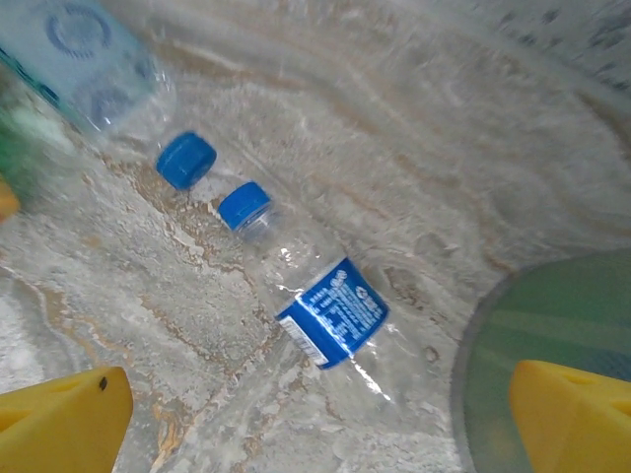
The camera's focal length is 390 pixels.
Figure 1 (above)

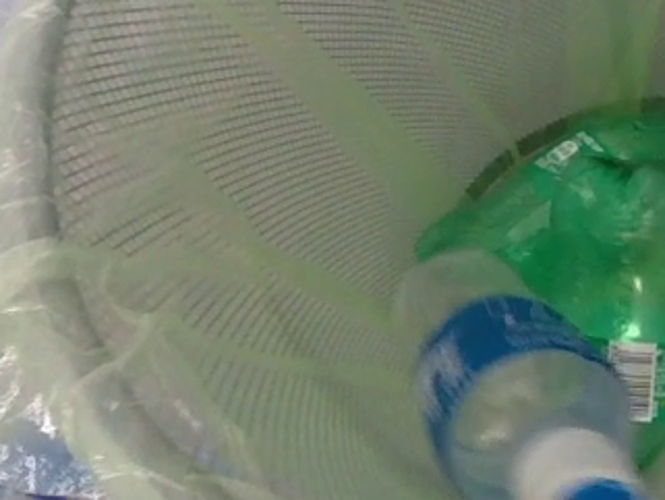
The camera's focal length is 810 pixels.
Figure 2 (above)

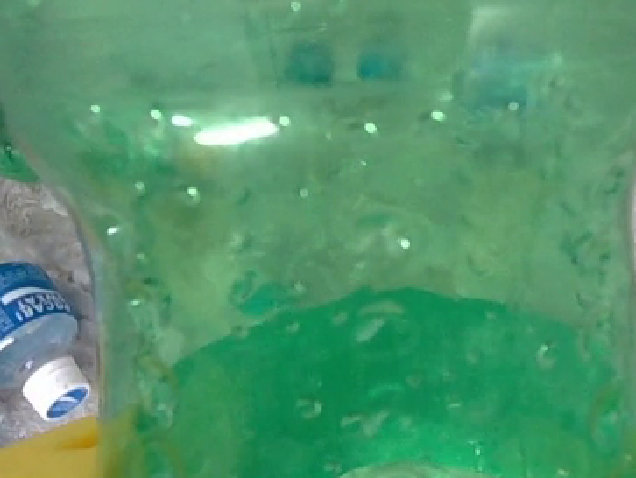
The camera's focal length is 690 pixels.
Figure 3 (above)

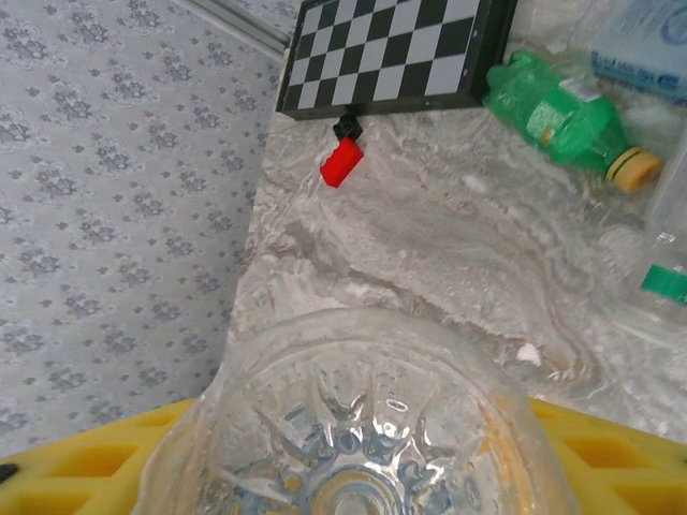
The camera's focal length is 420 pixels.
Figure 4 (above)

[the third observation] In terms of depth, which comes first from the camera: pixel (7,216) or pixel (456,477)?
pixel (456,477)
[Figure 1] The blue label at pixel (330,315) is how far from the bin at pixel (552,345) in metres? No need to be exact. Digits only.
0.12
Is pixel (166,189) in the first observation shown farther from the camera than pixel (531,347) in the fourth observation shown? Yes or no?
No
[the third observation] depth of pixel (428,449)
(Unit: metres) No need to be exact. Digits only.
0.05
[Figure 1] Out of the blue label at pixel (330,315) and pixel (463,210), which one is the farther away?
pixel (463,210)
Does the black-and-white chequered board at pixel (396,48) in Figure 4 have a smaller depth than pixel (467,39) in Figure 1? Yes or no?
No
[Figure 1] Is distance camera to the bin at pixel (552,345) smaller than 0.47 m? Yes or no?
Yes
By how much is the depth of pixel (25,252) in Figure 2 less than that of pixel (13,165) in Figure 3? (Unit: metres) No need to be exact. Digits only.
0.28
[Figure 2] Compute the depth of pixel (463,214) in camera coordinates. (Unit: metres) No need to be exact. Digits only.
0.41
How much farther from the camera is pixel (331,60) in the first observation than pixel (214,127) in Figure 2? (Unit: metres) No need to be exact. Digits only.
0.06
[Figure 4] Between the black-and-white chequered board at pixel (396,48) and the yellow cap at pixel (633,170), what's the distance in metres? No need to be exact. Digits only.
0.31
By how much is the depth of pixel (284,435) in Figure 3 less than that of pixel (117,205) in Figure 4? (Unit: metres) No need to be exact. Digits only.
0.61
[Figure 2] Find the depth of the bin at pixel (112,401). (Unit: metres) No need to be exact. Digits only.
0.14
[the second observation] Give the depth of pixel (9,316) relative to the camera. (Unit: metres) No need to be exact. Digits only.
0.16
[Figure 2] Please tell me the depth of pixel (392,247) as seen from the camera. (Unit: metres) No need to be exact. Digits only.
0.35
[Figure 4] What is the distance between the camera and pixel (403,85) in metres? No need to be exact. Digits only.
0.48
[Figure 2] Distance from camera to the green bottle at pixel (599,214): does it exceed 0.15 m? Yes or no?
Yes
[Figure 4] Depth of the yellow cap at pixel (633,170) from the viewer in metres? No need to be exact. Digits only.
0.30
